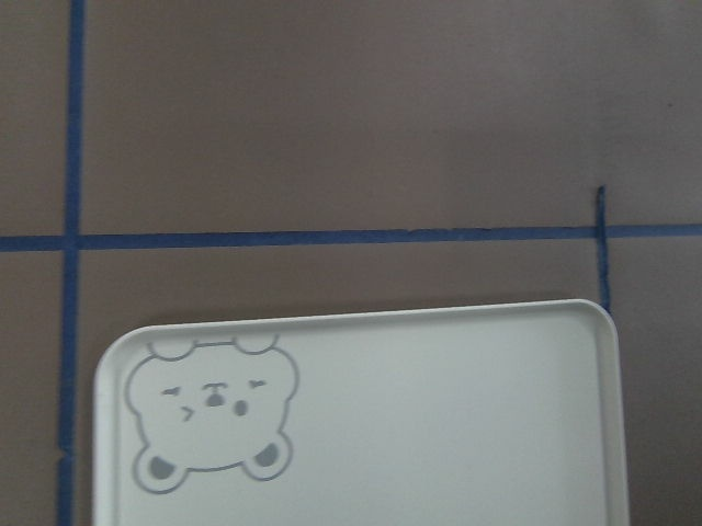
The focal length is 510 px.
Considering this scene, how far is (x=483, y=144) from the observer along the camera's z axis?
1.336 ft

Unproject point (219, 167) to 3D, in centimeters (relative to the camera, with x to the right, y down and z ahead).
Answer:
(-9.3, -7.0, 36.3)

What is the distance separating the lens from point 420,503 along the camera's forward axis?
0.371 metres

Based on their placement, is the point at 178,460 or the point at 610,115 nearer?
the point at 178,460

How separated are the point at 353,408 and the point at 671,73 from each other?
0.402 meters

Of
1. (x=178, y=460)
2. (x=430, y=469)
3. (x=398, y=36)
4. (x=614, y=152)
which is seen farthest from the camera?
(x=614, y=152)

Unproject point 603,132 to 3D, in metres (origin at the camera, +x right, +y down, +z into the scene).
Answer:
(0.214, -0.114, 0.432)

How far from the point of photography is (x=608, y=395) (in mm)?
407

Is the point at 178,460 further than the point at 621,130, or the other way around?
the point at 621,130

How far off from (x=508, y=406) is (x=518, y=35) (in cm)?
30.1

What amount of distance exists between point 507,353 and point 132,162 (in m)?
0.308

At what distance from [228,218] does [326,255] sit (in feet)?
0.244

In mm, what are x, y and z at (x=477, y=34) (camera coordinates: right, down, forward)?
(103, -188, 414)

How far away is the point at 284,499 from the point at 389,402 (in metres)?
0.098

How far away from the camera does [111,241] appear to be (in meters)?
0.344

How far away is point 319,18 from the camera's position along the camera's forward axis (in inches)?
15.25

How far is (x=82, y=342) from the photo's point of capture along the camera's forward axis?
335 millimetres

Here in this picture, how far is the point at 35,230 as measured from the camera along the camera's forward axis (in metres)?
0.335

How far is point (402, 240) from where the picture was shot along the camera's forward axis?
38.7 cm

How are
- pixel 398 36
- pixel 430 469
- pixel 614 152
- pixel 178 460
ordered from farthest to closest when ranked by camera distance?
pixel 614 152
pixel 398 36
pixel 430 469
pixel 178 460

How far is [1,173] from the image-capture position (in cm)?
33.3

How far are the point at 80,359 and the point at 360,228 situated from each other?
21.0cm
